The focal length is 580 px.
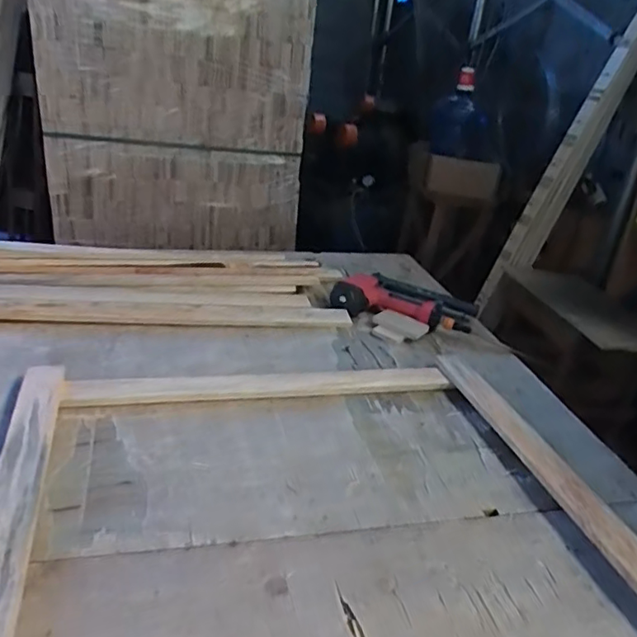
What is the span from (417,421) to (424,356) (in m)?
0.23

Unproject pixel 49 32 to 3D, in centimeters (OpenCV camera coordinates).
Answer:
(-76.9, -81.6, 165.8)

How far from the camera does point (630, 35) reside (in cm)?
194.2

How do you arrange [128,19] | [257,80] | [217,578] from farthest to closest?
[257,80]
[128,19]
[217,578]

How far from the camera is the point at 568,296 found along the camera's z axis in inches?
73.19

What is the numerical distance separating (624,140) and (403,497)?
1784 millimetres

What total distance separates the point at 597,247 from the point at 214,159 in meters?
1.47

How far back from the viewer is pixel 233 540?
0.76m

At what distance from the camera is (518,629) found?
692 mm

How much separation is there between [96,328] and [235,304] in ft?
0.98

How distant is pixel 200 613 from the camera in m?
0.65

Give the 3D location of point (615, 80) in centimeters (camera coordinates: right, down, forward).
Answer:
(99.7, -80.0, 195.3)

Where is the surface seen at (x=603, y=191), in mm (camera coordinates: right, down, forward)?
(1069, -475, 2178)

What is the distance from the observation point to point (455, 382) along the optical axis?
3.749 feet

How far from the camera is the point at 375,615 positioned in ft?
2.25

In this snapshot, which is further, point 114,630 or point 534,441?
point 534,441

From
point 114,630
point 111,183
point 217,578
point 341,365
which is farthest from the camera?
point 111,183

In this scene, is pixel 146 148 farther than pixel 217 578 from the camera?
Yes

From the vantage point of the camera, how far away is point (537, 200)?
2035 mm

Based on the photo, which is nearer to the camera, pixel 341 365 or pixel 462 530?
pixel 462 530

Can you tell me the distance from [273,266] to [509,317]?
104.3 cm

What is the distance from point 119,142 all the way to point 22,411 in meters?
1.22

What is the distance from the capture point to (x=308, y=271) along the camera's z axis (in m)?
1.46
